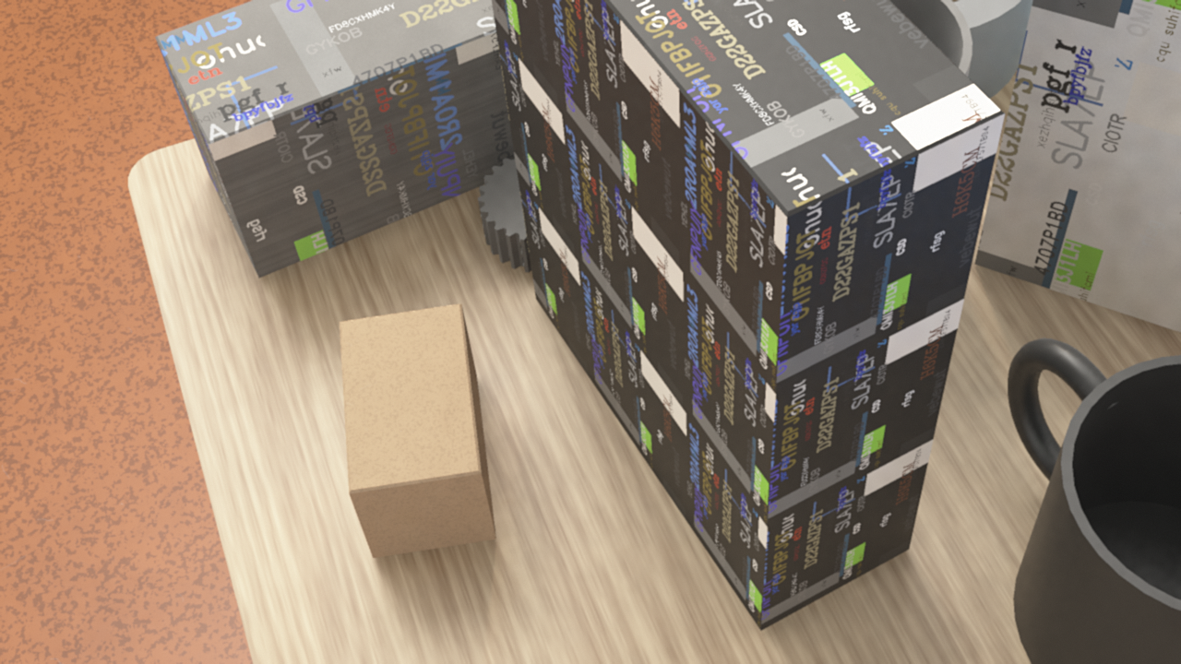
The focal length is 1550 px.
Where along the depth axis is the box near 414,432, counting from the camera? 50.7 cm.
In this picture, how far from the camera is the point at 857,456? 44.6 cm.
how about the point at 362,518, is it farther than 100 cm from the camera No.
